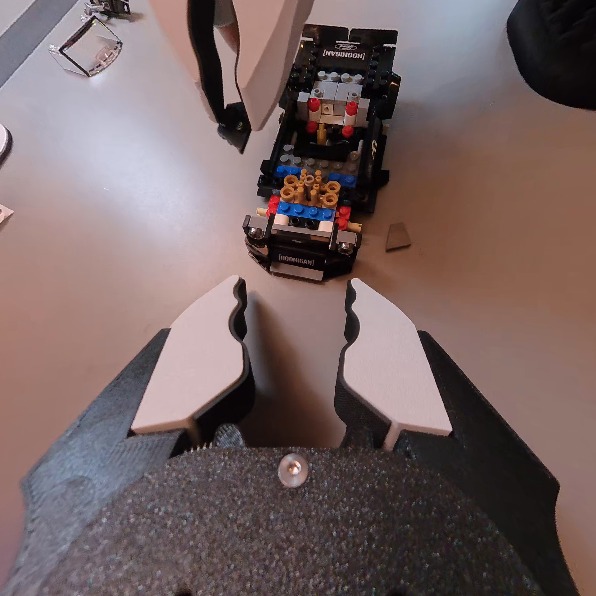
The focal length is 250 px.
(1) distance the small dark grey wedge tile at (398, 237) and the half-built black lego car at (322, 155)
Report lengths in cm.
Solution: approximately 6.7 cm
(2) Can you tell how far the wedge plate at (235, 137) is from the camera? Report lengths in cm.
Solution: approximately 12.5 cm
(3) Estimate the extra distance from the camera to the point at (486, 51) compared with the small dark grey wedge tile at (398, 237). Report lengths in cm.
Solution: approximately 4.4 cm
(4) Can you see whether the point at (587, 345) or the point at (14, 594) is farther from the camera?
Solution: the point at (587, 345)
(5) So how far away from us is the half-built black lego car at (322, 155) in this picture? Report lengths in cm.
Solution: approximately 14.7 cm
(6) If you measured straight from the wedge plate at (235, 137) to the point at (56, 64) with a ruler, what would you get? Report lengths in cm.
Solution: approximately 25.0 cm
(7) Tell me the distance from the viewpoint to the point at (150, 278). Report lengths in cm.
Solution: approximately 15.9 cm
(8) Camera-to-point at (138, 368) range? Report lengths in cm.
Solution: approximately 7.4 cm
